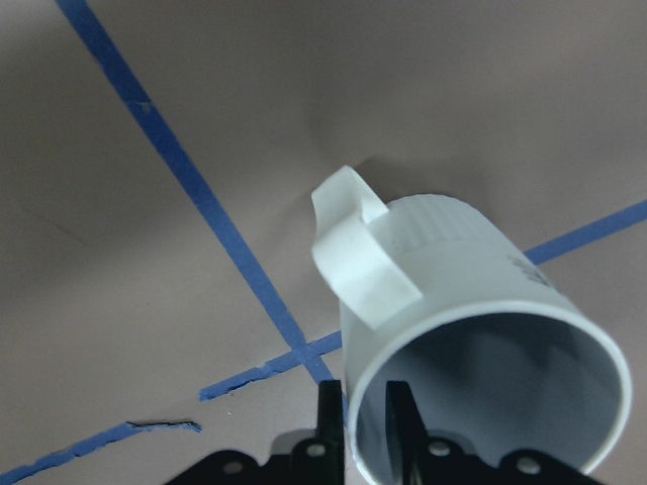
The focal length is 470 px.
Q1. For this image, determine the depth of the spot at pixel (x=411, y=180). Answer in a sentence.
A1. The camera sees the spot at pixel (x=411, y=180) at a depth of 0.204m.

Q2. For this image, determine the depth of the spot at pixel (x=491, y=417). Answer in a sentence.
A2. The camera sees the spot at pixel (x=491, y=417) at a depth of 0.176m.

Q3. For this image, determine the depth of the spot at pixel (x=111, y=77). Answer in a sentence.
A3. The camera sees the spot at pixel (x=111, y=77) at a depth of 0.182m.

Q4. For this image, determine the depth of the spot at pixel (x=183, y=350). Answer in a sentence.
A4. The camera sees the spot at pixel (x=183, y=350) at a depth of 0.238m.

